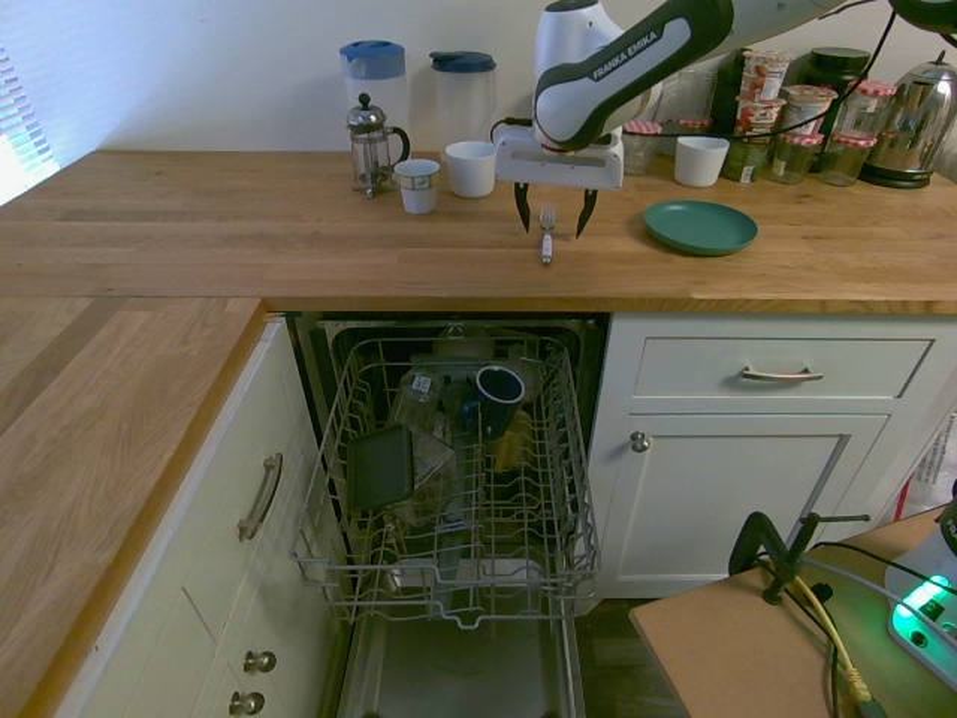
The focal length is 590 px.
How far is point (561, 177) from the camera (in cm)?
90.9
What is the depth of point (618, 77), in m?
0.634
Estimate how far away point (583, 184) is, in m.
0.909
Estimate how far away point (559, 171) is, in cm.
90.2
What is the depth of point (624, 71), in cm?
62.7
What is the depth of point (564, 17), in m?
0.731
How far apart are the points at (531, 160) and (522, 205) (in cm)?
8.6
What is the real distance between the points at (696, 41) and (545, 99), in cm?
18.4
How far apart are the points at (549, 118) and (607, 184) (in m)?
0.224
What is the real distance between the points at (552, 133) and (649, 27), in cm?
16.2
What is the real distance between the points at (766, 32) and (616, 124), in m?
0.196
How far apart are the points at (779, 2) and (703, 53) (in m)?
0.072
